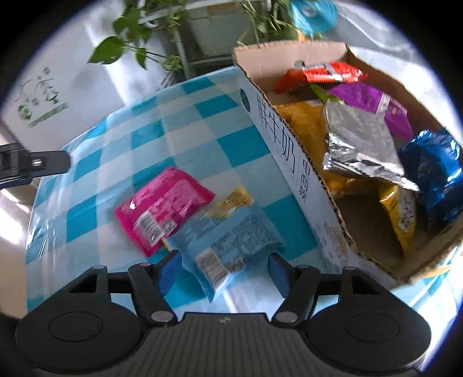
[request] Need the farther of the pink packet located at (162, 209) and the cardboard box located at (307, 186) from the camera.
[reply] The pink packet, by depth.
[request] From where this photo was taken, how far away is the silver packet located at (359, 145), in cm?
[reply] It's roughly 11.7 centimetres from the lens.
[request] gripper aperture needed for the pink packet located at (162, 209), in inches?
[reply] Somewhere near 3.4 inches.
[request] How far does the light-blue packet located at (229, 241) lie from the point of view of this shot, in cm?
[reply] Roughly 16.8 centimetres from the viewpoint.
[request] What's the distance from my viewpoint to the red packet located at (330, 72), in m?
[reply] The depth is 0.188 metres.
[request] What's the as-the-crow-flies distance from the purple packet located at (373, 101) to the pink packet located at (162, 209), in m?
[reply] About 0.233 metres, straight-line.
